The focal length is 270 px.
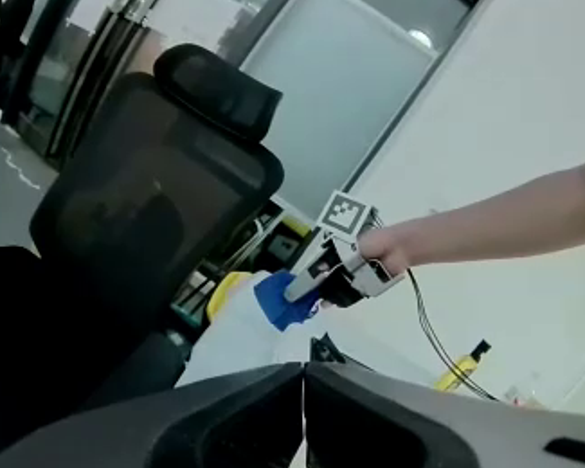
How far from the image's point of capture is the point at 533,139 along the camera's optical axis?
1.03 metres

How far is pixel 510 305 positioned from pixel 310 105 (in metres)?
1.58

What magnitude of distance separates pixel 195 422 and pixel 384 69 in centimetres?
168.1

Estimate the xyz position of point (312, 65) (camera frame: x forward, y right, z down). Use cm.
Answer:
(137.6, 10.6, -94.5)

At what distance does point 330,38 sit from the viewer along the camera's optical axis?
4.350ft

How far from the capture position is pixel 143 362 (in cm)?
36.1

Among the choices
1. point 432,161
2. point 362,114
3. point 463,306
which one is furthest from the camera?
point 362,114

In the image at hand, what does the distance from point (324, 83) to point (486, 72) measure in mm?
833

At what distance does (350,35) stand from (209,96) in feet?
3.86

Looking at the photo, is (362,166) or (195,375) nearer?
(195,375)

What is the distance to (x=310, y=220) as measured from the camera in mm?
1570

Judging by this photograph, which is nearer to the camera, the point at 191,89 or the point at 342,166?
the point at 191,89

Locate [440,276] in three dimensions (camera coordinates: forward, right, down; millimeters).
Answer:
(1226, 726, 209)

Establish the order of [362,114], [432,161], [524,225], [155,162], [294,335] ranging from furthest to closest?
[362,114], [432,161], [155,162], [294,335], [524,225]

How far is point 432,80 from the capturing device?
112.4 centimetres

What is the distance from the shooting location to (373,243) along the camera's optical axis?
39.0cm

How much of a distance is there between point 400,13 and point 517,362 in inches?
88.32

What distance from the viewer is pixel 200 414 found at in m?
0.06

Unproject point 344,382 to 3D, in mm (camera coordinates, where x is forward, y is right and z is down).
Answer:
(87, 18, 52)

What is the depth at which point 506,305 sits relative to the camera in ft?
4.03

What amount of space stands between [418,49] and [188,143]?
4.696 feet

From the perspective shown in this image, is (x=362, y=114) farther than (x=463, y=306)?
Yes

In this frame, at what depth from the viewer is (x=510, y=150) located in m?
1.06
